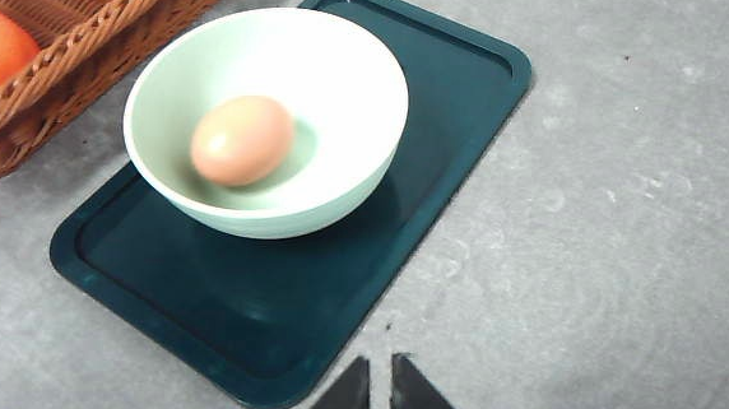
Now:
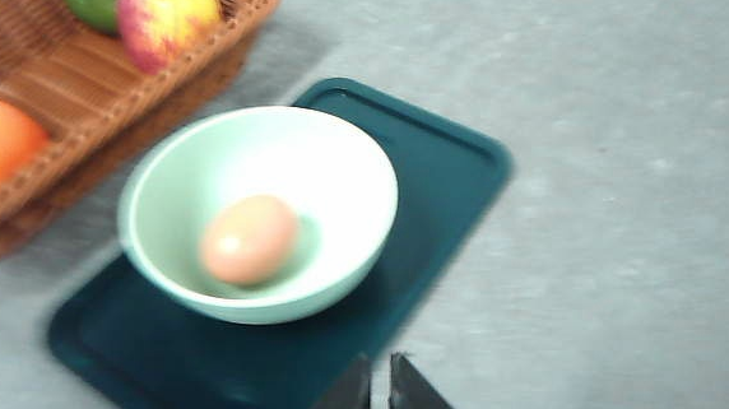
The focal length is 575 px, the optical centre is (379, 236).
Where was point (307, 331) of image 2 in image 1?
[318, 247]
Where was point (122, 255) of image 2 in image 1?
[125, 171]
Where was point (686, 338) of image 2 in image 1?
[710, 251]
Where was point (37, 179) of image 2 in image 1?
[26, 87]
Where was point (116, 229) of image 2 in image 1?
[118, 146]
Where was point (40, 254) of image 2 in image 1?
[38, 171]
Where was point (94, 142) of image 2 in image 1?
[84, 48]
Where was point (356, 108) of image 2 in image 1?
[362, 13]
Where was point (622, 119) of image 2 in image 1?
[649, 23]
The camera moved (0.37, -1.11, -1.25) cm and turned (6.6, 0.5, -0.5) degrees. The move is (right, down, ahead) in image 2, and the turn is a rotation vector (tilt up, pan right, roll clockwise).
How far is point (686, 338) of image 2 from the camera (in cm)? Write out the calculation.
In image 1: (710, 251)
Lens distortion: small
Corrected for the turn = (710, 251) rotated by (-6.6, -0.5, 0.5) degrees = (706, 320)
Shift in x = 706 - 686 = 20 px
Pixels from centre = 706 - 379 = 327 px
Depth = (focal length * move right - pixels from centre * move ahead) / shift = (575 * 0.37 - 327 * (-1.25)) / 20 = (212.75 - (-408.75)) / 20 = 621.5 / 20 = 31.1 cm
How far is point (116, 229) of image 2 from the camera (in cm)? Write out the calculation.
In image 1: (118, 146)
Lens distortion: small
Corrected for the turn = (118, 146) rotated by (-6.6, -0.5, 0.5) degrees = (115, 210)
Shift in y = 210 - 229 = -19 px
Pixels from centre = 210 - 236 = -26 px
Depth = (focal length * move down - pixels from centre * move ahead) / shift = (575 * (-1.11) - (-26) * (-1.25)) / (-19) = (-638.25 - 32.5) / (-19) = -670.75 / (-19) = 35.3 cm
